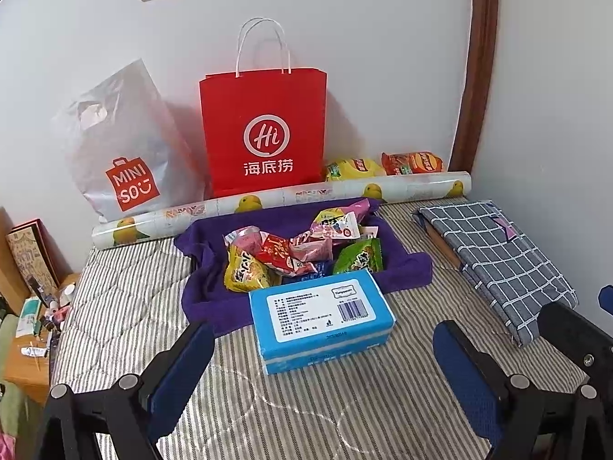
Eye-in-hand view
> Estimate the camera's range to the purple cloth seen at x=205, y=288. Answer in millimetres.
381 mm.
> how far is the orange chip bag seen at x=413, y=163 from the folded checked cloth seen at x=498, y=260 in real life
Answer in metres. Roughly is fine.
0.35 m.
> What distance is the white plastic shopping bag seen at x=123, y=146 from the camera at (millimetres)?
365 mm.
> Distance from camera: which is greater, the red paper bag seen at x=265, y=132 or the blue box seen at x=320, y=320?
The red paper bag.
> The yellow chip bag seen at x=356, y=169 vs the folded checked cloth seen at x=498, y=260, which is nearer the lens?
The folded checked cloth.
